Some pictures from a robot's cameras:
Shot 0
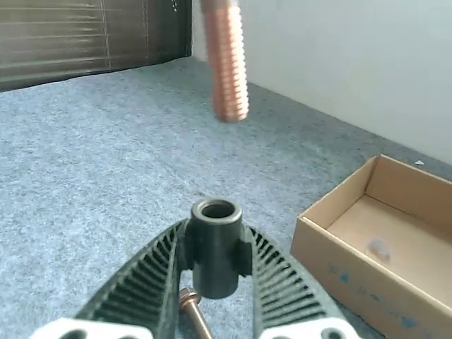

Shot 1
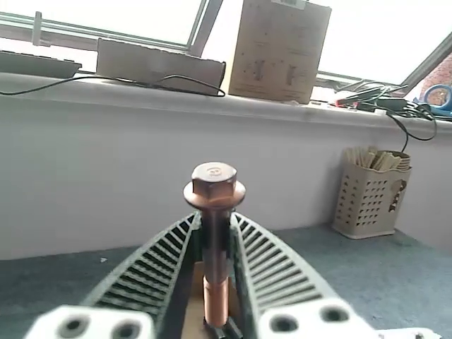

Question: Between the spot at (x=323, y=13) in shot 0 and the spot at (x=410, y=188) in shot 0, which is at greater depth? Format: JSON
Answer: {"estimate": "spot at (x=323, y=13) in shot 0"}

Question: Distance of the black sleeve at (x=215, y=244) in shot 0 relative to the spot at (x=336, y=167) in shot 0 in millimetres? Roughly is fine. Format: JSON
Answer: {"estimate_mm": 324}

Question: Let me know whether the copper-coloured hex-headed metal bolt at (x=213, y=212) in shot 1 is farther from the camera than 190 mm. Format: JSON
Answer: {"estimate": false}

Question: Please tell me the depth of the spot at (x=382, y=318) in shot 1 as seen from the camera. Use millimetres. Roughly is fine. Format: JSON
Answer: {"estimate_mm": 450}

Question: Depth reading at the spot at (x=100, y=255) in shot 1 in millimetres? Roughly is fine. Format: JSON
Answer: {"estimate_mm": 503}

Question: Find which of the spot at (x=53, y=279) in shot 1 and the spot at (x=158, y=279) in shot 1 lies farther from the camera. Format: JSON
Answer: {"estimate": "spot at (x=53, y=279) in shot 1"}

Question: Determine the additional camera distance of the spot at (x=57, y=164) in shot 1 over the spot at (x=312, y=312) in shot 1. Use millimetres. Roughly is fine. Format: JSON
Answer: {"estimate_mm": 376}

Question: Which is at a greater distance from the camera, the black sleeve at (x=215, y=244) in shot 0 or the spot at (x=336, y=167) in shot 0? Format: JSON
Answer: {"estimate": "spot at (x=336, y=167) in shot 0"}

